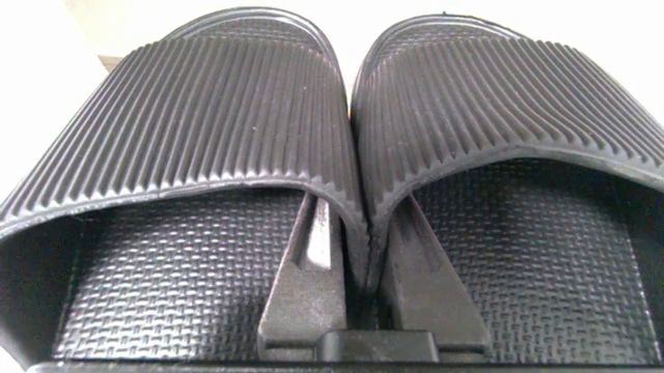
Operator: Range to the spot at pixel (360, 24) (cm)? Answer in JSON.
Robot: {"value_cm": 27.9}
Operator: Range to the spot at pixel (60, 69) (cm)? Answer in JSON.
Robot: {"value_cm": 17.4}
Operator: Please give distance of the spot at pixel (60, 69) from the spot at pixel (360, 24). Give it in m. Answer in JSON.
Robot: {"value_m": 0.207}
